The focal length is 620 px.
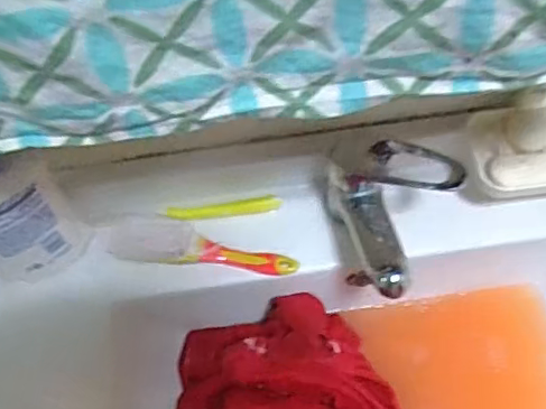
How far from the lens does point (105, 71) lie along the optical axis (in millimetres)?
261

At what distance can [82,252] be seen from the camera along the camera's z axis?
60.2cm

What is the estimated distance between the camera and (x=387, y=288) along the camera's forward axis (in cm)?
47.9

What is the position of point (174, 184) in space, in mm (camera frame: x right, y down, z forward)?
(-96, -20, 607)

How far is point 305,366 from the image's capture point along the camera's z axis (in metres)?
0.530

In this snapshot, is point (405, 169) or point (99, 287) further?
point (99, 287)

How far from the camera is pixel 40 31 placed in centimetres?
24.0

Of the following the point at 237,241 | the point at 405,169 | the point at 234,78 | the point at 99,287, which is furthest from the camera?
the point at 237,241

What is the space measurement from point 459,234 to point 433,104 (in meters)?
0.137

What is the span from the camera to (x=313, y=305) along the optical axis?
584 mm

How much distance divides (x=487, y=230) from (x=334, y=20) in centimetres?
41.3

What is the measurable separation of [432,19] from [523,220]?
0.406 metres

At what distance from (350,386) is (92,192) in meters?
0.297

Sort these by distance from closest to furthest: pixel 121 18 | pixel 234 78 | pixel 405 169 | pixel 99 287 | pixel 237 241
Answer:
pixel 121 18
pixel 234 78
pixel 405 169
pixel 99 287
pixel 237 241

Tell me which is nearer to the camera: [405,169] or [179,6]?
[179,6]

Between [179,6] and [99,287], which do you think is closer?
[179,6]

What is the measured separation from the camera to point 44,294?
588 millimetres

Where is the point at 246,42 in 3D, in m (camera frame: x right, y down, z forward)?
(-0.012, -0.070, 0.269)

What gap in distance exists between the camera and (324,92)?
296 millimetres

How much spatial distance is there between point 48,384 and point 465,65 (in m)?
0.469

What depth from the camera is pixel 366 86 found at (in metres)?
0.294

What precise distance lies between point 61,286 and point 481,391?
41.4cm

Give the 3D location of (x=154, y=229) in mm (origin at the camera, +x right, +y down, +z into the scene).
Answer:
(-107, 22, 560)
